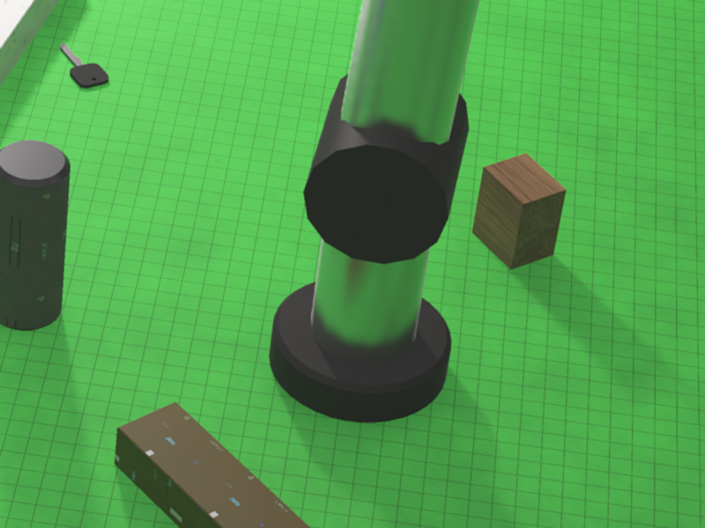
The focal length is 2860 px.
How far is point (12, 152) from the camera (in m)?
1.948
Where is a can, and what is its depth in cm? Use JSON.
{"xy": [33, 233], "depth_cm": 195.1}
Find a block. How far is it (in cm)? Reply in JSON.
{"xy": [518, 210], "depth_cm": 209.4}
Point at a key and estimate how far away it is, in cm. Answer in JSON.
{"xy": [85, 71], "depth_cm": 225.7}
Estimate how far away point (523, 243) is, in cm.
211.5
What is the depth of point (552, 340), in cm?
206.6
